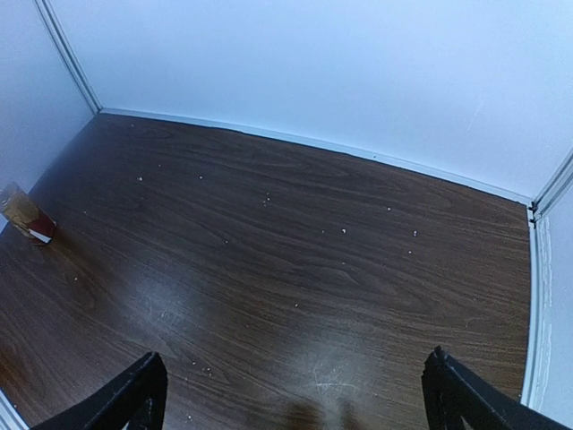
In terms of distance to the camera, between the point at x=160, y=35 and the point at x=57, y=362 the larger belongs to the point at x=160, y=35.
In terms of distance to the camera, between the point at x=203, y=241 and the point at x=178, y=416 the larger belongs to the point at x=203, y=241.
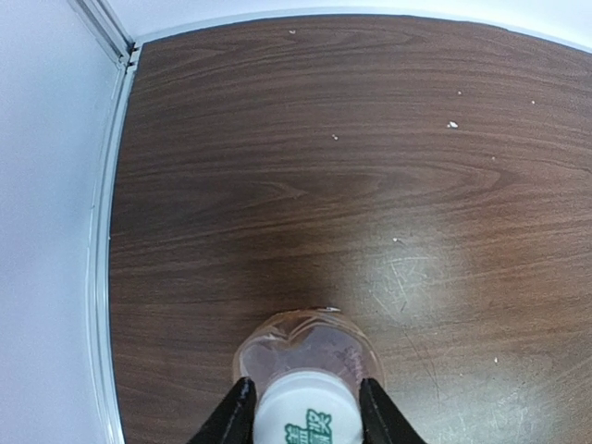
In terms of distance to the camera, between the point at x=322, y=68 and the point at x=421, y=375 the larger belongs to the point at x=322, y=68.
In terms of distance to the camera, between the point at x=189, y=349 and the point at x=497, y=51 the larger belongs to the point at x=497, y=51.
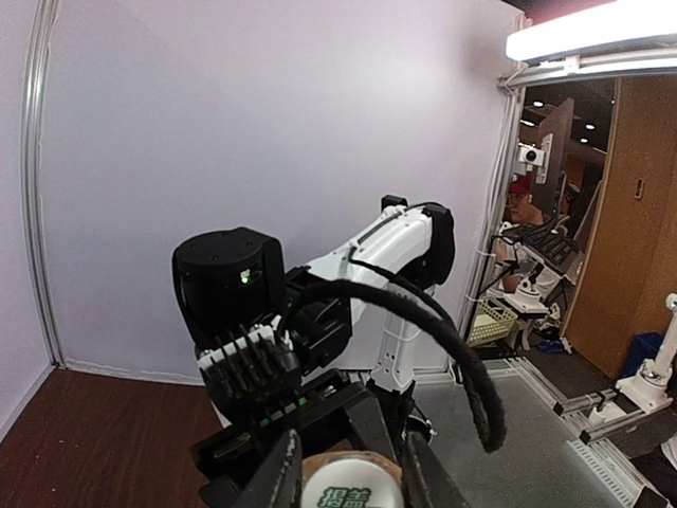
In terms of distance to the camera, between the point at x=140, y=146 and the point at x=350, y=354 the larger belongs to the point at x=350, y=354.
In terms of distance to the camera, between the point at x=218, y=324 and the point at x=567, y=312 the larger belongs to the point at x=567, y=312.
